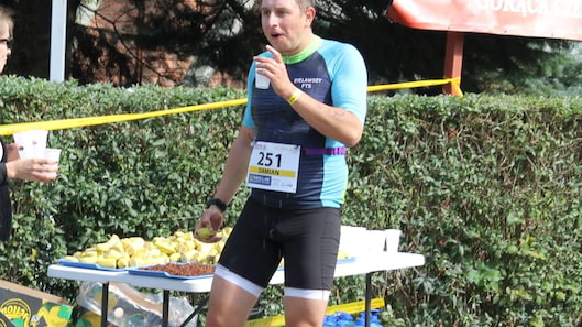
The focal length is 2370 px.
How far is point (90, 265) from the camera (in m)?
11.531
